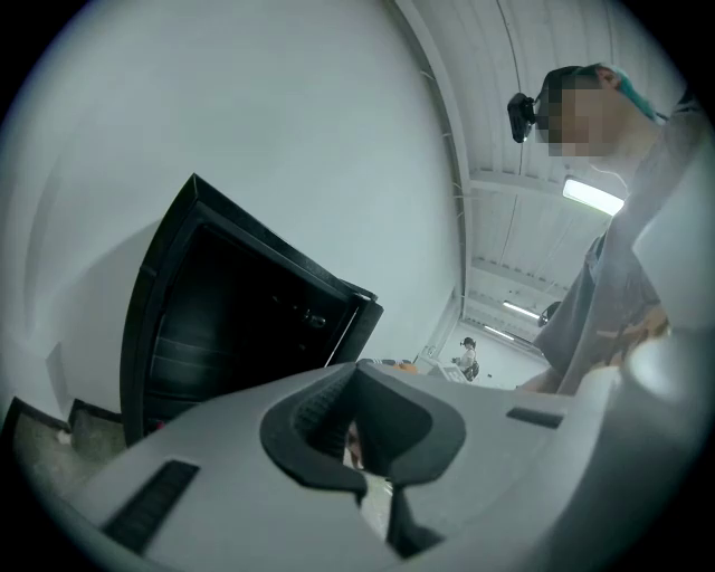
Where along the depth axis is the spot at pixel [454, 202], counting from the camera? Answer in millimeters. A rough figure will do. 1783
How far is the spot at pixel [406, 196] from me, looking through this camera? Answer in millimeters. A rough figure will do. 1064
Estimate the camera's range to the spot at pixel [359, 238]. Answer in millimeters. A rough figure will do. 889
Distance from camera: which is greater, the spot at pixel [307, 215] or the spot at pixel [396, 227]? spot at pixel [396, 227]
Which lies at a shorter distance from the camera: the spot at pixel [450, 178] or the spot at pixel [425, 161]? spot at pixel [425, 161]
